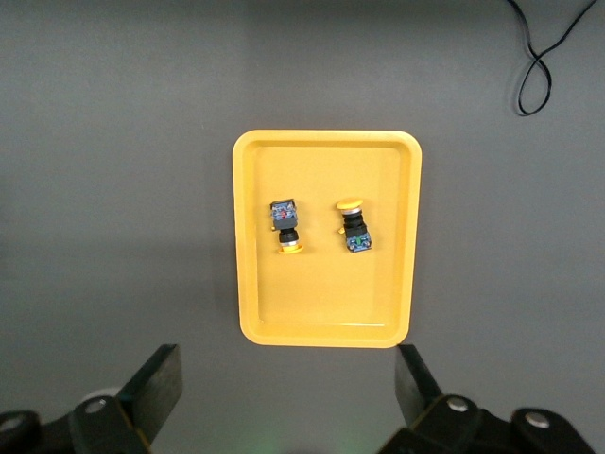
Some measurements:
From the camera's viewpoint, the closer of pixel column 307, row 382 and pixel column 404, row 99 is pixel column 404, row 99.
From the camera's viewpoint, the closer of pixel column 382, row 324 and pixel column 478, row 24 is pixel column 478, row 24.
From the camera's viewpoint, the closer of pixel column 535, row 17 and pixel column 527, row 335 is pixel column 535, row 17.
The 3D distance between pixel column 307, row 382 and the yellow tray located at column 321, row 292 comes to 16.9 centimeters.
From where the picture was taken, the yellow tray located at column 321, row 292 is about 58.8 centimeters away.
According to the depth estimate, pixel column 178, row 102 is 53.1 centimeters from the camera.
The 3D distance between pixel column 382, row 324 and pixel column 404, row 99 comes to 34.8 centimeters.
